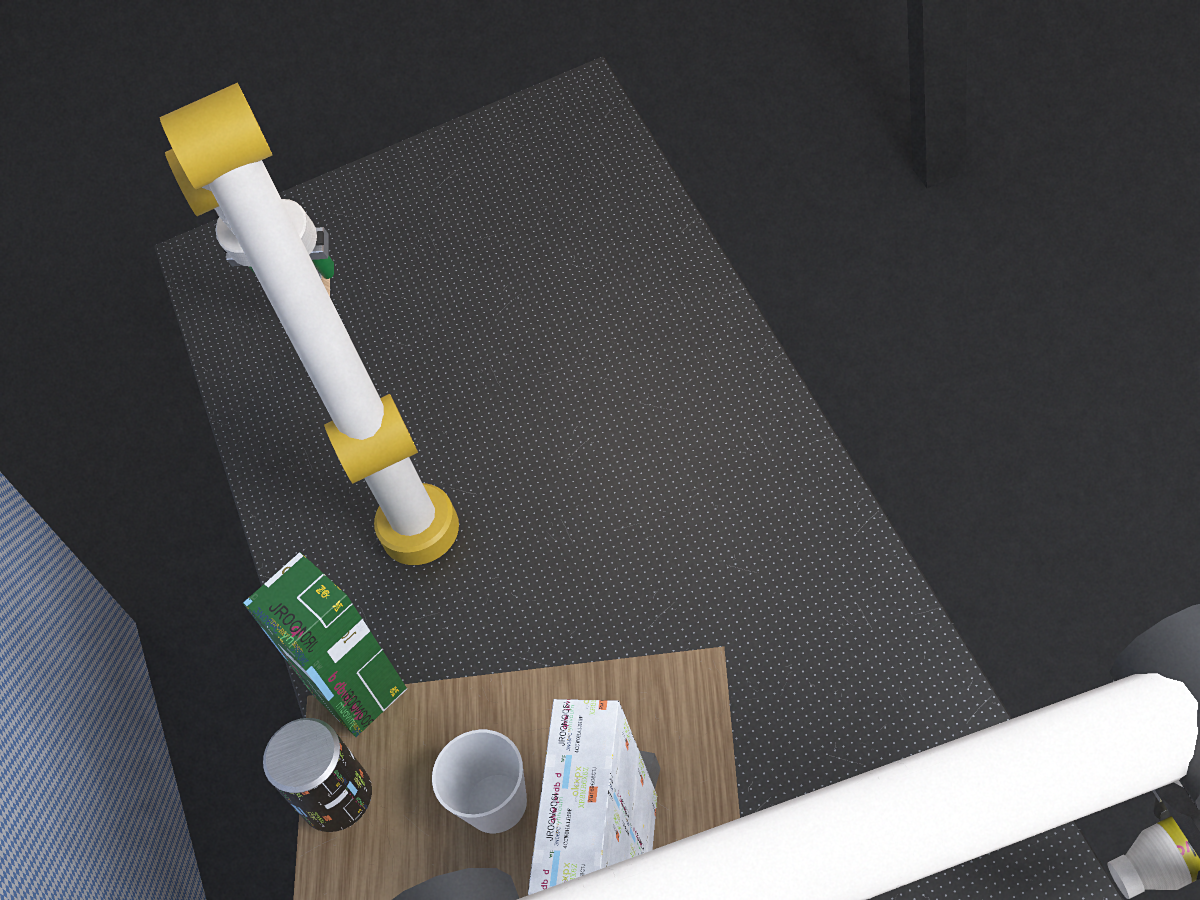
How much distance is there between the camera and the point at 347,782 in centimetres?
152.6

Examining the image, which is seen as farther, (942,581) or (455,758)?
(942,581)

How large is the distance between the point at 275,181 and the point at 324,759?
6.218 ft

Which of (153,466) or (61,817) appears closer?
(61,817)

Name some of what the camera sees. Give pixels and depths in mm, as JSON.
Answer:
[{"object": "bottle", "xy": [1156, 861], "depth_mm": 1214}, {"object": "can", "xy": [317, 774], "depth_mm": 1490}]

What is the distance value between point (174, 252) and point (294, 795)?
834 millimetres

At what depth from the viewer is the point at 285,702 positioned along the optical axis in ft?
8.29

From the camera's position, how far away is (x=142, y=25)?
3.51 meters

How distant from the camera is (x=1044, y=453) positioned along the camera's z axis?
99.44 inches

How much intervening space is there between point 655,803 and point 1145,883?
470 millimetres

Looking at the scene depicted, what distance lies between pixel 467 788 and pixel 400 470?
0.32 m

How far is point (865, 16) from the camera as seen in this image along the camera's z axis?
123.09 inches

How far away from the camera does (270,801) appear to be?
2437 mm

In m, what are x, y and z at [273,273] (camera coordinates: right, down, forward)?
(-0.288, -0.156, 1.435)

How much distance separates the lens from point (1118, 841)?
7.145 ft

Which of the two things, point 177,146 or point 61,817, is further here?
point 61,817

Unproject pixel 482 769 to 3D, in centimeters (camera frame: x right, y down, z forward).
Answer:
(-11.3, 30.7, 156.4)

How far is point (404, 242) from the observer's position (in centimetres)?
199.0
